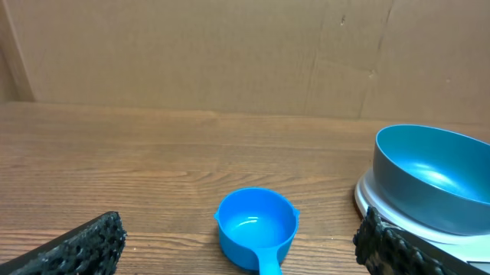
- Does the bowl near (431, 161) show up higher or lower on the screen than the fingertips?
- In the 2D image, the bowl near (431, 161) appears higher than the fingertips.
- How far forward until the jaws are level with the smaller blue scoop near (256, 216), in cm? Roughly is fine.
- 17 centimeters.
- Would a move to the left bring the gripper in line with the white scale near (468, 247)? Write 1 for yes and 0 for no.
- 0
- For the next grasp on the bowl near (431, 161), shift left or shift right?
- Right.
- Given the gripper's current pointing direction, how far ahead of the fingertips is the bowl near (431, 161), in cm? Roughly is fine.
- 24 centimeters.
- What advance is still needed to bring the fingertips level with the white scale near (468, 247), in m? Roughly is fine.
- 0.12 meters.
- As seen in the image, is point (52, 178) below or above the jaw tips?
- Point (52, 178) appears above the jaw tips in the image.
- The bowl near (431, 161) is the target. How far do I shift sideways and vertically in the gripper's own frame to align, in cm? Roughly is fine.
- Shift 28 centimeters right and 12 centimeters down.
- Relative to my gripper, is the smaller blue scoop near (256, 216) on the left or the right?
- Right.
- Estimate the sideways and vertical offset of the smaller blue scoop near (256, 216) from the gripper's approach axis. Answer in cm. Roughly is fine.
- 1 centimeter to the right, then 15 centimeters down.
